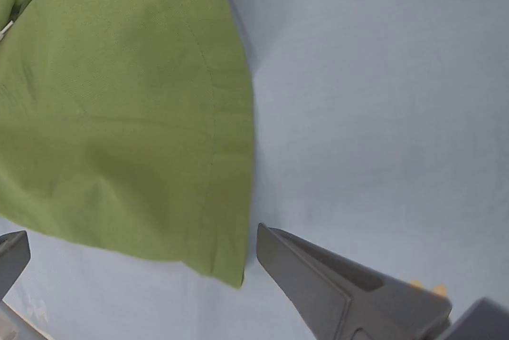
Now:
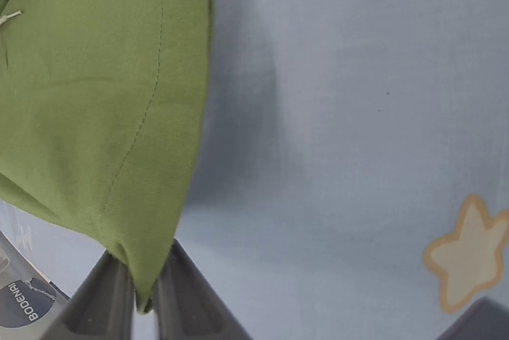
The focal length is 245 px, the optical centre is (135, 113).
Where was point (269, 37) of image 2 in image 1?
[271, 185]
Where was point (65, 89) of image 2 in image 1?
[88, 200]
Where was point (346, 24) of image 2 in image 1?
[328, 181]
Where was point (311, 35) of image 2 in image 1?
[302, 187]
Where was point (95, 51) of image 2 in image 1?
[118, 173]
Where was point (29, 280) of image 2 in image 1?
out of view
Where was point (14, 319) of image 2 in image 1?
out of view
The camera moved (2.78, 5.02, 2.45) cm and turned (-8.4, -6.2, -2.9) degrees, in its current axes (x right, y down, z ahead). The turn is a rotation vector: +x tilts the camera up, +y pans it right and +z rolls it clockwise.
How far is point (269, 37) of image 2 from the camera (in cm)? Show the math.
In image 1: (271, 185)
Lens distortion: too large to triangulate
Depth by eye ≈ 7.9 cm
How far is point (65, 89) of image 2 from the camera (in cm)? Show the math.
In image 1: (88, 200)
Lens distortion: small
Without the rotation = (88, 200) rotated by (8.4, 6.2, 2.9) degrees = (113, 159)
Disparity in y = 159 − 89 = 70 px
Pixels from centre = 159 − 113 = 46 px
Depth = (focal length × move down − pixels from centre × move ahead) / disparity = (245 × 5.02 − 46 × 2.45) / 70 = (1229.9 − 112.7) / 70 = 1117.2 / 70 = 16.0 cm
